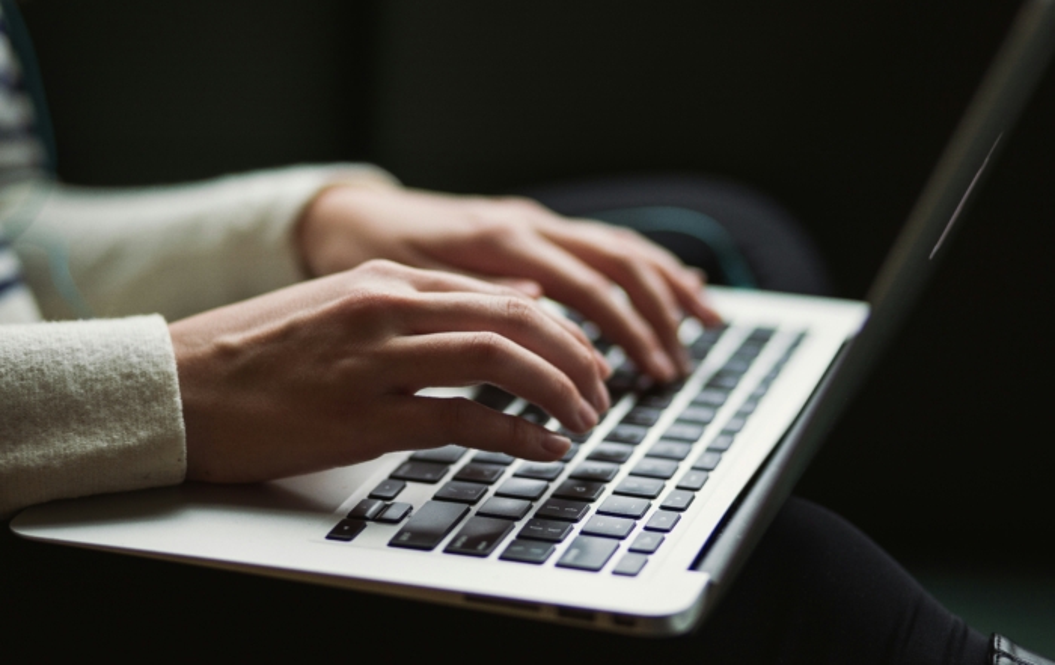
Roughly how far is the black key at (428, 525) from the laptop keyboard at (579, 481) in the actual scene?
6.7 cm
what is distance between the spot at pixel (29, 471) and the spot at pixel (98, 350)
5.2 cm
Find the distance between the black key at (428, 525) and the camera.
51.5 cm
